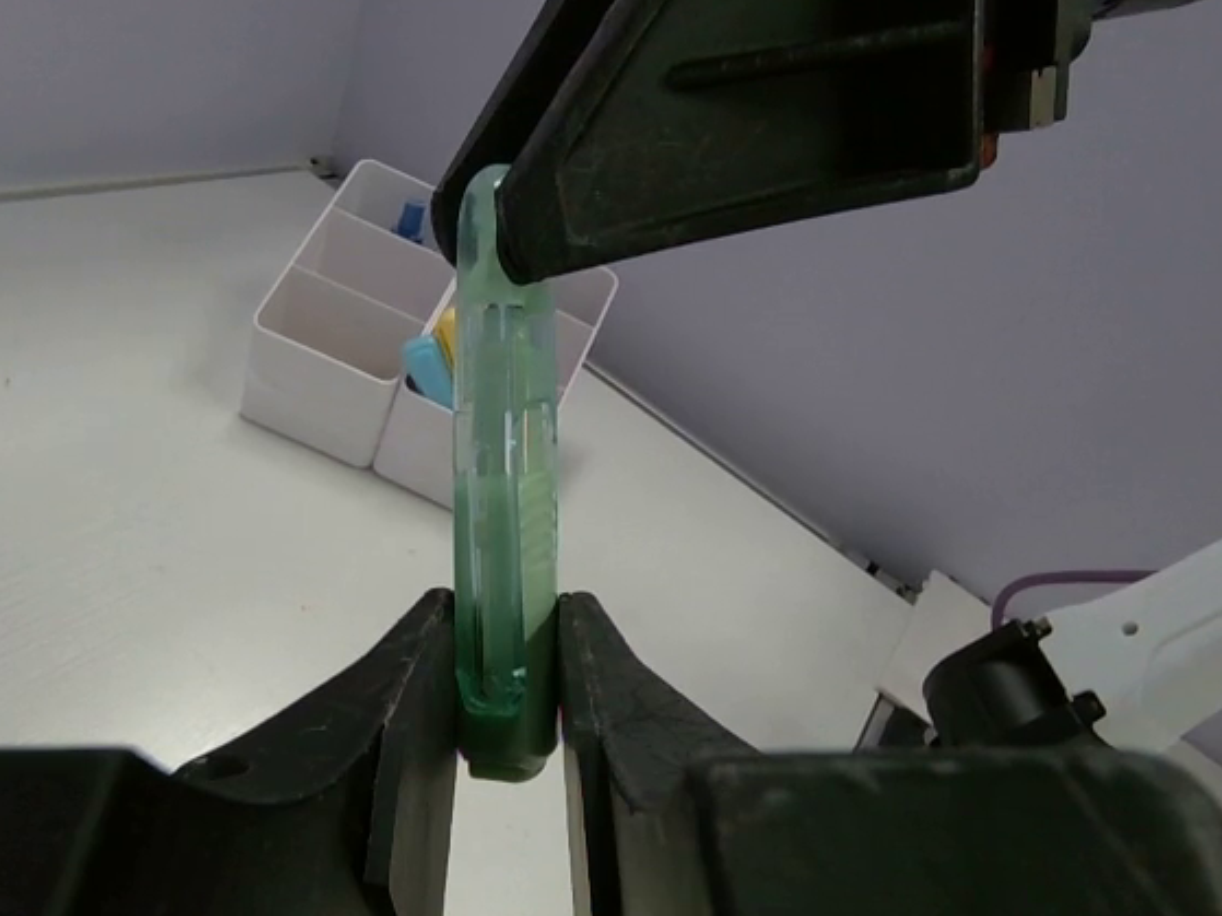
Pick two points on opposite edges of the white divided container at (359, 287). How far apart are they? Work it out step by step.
Physical size ≈ 19.6 cm
Edges: (292, 438), (407, 178)
Size in the image = √((407 − 292)² + (438 − 178)²) = 284 px
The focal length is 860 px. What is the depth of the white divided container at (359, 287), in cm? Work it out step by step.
Distance from the camera = focal length × physical size ÷ size in the image = 860 × 19.6 ÷ 284 = 59.4 cm
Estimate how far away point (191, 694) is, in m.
0.394
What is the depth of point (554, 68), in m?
0.140
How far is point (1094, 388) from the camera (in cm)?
61.5
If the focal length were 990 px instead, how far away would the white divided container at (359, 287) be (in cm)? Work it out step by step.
Distance from the camera = focal length × physical size ÷ size in the image = 990 × 19.6 ÷ 284 = 68.3 cm
